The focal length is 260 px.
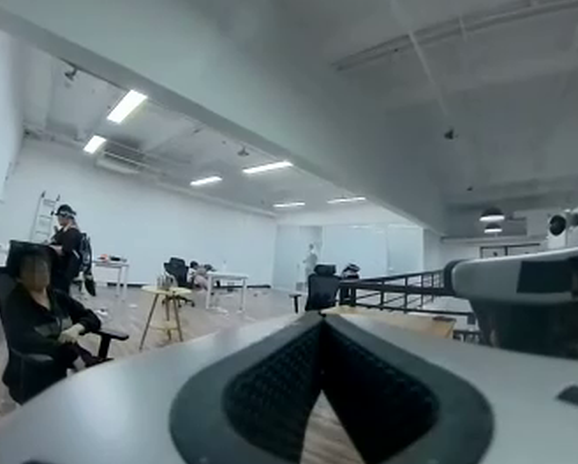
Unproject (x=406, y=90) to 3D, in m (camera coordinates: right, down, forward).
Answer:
(1.612, -1.921, 3.103)

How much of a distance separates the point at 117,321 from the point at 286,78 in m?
4.292

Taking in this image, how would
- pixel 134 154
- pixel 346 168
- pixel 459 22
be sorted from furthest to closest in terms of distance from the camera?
pixel 134 154
pixel 346 168
pixel 459 22

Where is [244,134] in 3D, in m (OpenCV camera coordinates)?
(-0.379, -0.781, 2.066)

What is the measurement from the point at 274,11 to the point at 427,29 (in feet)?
5.173

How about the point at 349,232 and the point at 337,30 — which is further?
the point at 349,232

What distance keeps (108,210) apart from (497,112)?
330.45 inches

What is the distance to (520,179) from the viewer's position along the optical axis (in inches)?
195.75

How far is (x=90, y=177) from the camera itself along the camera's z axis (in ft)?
18.823

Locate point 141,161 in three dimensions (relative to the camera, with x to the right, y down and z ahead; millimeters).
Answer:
(-3797, -1680, 6277)

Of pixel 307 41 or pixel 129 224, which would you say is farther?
pixel 129 224

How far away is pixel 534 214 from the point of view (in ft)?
14.868

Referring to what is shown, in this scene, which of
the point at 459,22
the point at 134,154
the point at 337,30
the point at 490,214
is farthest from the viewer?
the point at 134,154

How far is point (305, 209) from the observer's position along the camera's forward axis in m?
5.982

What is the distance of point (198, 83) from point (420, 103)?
322.6cm

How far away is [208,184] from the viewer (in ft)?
20.637

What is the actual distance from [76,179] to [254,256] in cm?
469.9

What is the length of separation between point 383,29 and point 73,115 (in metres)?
5.818

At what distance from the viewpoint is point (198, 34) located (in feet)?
5.037

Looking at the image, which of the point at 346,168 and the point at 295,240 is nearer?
the point at 346,168

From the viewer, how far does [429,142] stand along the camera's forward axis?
4363 mm

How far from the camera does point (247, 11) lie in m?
1.801

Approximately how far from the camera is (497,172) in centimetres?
494.8
